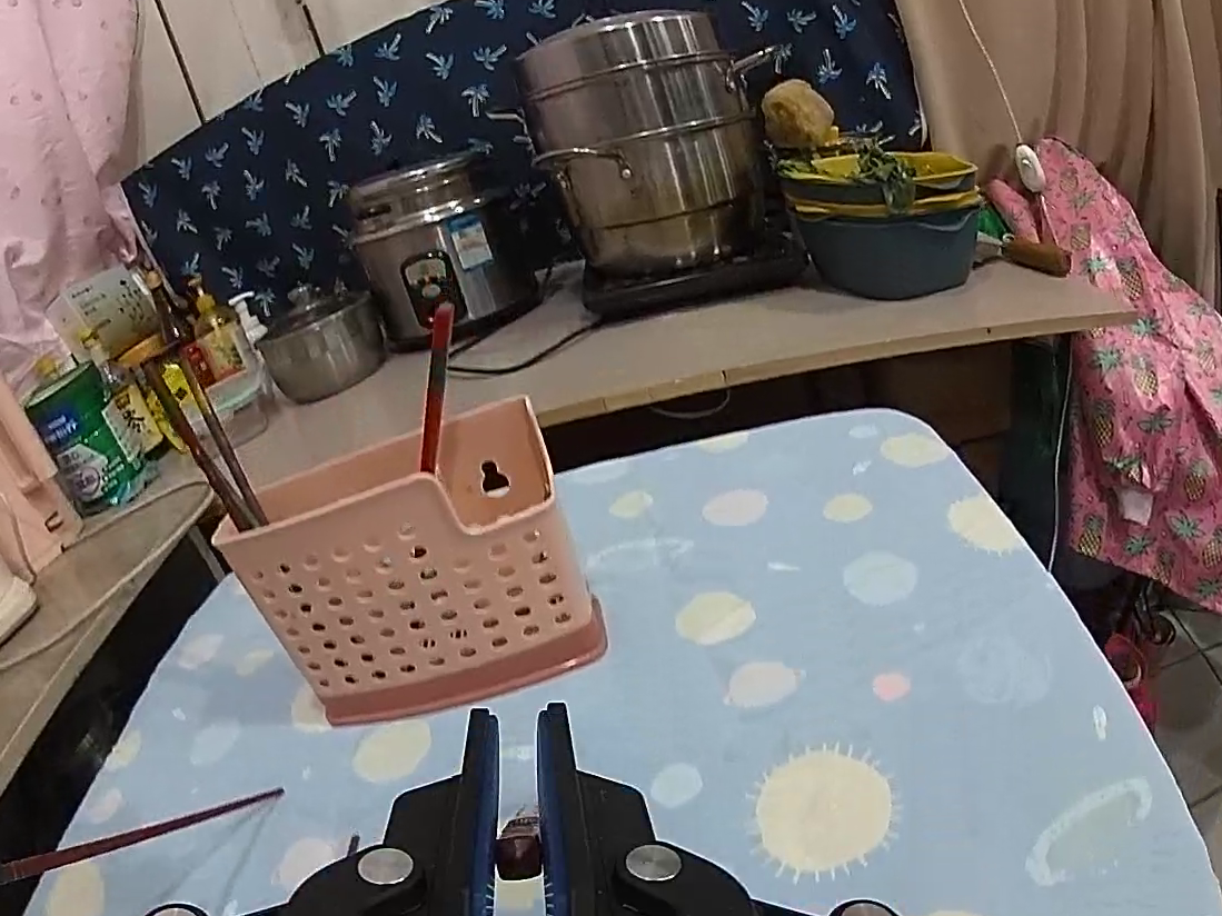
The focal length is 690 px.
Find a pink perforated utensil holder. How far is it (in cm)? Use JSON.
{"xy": [407, 589], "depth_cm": 36.3}
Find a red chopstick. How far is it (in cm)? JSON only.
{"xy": [433, 418], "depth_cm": 32.2}
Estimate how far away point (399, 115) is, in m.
0.97
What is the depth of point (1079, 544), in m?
0.67
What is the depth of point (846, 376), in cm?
66.2
